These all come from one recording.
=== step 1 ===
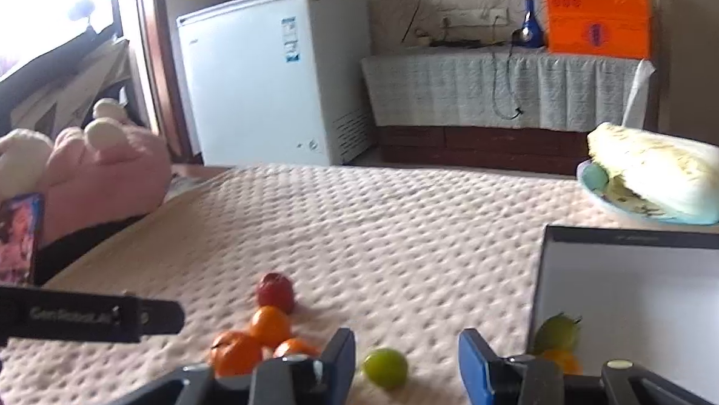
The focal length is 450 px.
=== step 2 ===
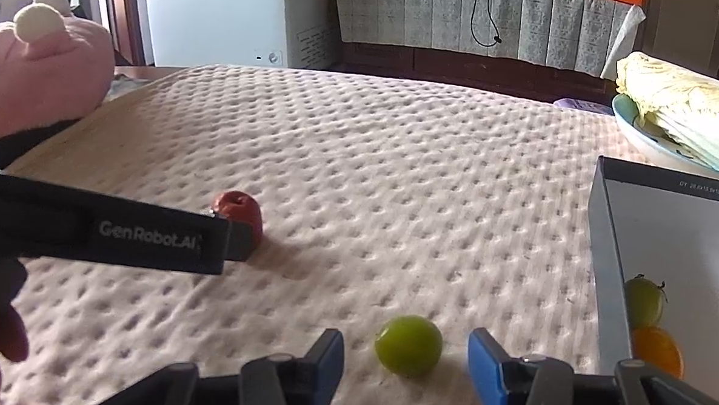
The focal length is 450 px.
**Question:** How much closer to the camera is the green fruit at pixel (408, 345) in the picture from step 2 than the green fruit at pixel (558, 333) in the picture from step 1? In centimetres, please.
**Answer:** 9.1

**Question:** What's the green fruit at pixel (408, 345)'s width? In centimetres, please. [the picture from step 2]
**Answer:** 2.7

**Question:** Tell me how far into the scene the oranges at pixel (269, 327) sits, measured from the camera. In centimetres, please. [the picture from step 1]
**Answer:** 31.0

